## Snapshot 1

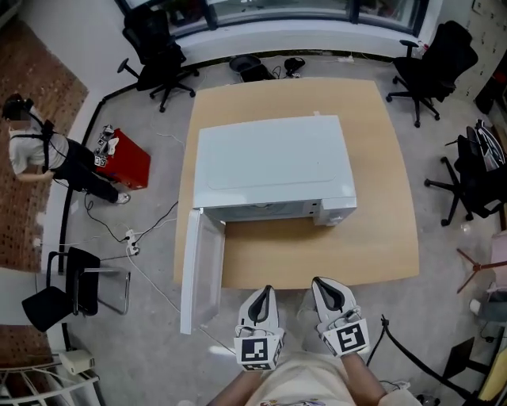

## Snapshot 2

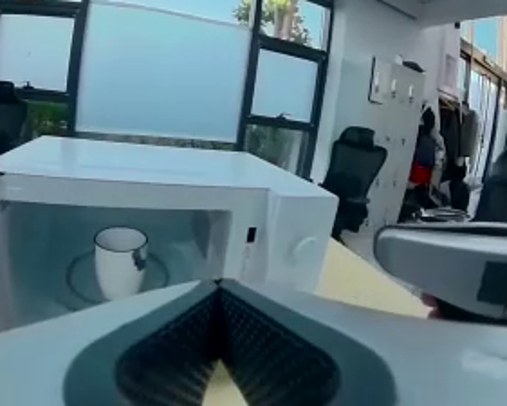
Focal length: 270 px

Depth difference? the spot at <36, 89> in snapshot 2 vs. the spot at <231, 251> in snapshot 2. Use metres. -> 1.44 meters.
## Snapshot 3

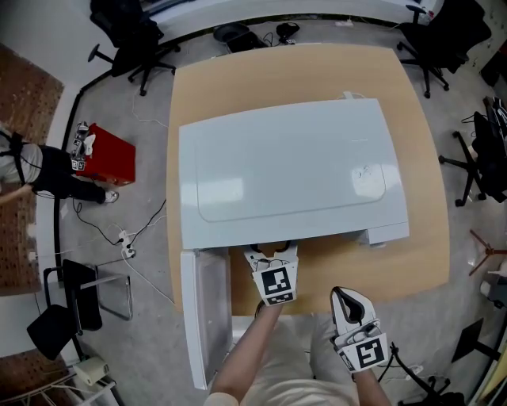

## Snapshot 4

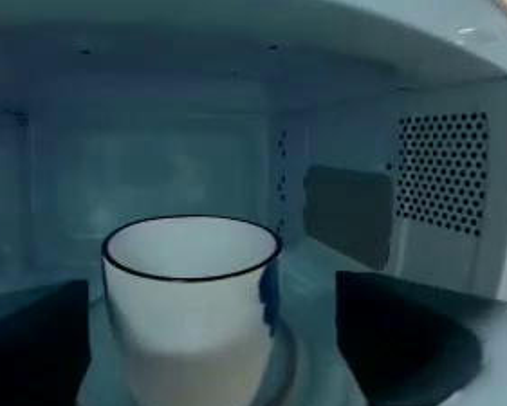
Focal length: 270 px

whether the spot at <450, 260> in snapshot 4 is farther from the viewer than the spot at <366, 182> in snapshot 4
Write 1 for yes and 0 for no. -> 0
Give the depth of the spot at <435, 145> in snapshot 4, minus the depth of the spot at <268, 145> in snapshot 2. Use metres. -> -2.76 meters.
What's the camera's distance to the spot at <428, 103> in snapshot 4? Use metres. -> 0.15 meters.
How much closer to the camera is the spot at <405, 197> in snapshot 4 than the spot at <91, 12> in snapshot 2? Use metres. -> 1.60 meters.
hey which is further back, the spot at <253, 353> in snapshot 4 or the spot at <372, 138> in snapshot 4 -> The spot at <372, 138> in snapshot 4.
